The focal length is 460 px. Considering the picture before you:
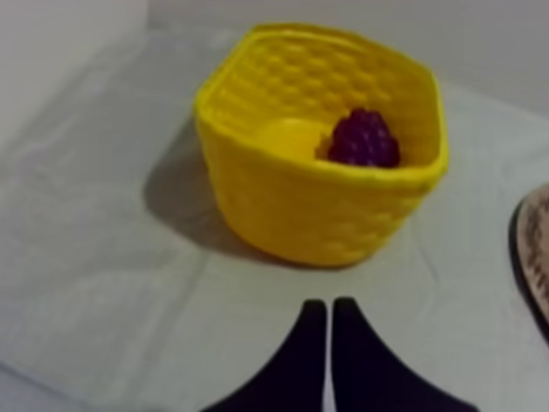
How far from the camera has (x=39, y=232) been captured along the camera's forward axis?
1.227 feet

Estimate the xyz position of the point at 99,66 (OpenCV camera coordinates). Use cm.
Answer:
(-26.4, -20.6, 61.8)

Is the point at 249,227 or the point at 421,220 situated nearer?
the point at 249,227

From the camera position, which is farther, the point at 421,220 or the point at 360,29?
the point at 360,29

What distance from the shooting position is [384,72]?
18.43 inches

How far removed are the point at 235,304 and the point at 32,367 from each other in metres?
0.161

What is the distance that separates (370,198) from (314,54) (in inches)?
9.68

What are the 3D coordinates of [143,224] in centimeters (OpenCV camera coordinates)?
(-11.5, 1.6, 38.9)

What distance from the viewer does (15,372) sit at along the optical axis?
0.888 feet

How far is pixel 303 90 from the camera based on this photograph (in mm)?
501

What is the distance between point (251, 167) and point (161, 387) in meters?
0.159

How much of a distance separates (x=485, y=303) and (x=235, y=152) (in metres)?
0.235

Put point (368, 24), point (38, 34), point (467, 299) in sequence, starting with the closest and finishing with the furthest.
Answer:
point (467, 299), point (38, 34), point (368, 24)

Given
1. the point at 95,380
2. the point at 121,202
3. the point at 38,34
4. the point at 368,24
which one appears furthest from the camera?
the point at 368,24

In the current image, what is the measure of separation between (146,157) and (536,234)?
0.404 m

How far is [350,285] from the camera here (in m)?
0.354

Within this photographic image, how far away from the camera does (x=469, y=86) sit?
650mm

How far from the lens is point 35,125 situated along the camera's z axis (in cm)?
49.4

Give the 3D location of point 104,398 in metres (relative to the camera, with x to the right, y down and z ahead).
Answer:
(-0.115, 0.126, 0.267)

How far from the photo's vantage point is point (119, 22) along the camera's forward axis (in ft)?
2.128

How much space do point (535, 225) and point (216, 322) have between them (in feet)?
1.040

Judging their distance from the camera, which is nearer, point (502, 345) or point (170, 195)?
point (502, 345)

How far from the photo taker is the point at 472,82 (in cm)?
64.6
